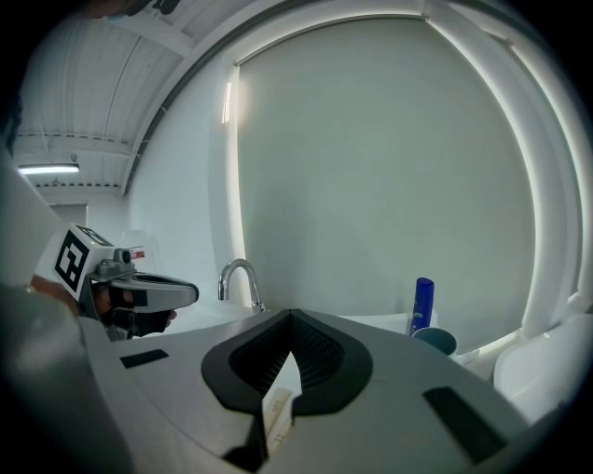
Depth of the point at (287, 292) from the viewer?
It's roughly 0.587 m from the lens.

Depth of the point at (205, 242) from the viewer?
It's roughly 0.551 m from the lens.

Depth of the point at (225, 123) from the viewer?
It's roughly 0.585 m from the lens.

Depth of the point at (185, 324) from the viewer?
It's roughly 0.453 m from the lens.

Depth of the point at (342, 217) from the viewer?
It's roughly 0.491 m from the lens.

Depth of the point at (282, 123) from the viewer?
It's roughly 0.552 m from the lens.

